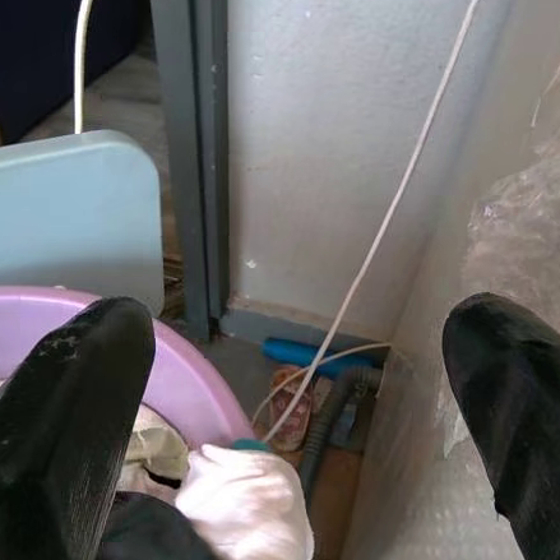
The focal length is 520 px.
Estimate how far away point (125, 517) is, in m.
0.277
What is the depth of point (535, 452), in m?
0.073
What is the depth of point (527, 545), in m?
0.075
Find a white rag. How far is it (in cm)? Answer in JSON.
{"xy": [241, 498], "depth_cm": 25.4}
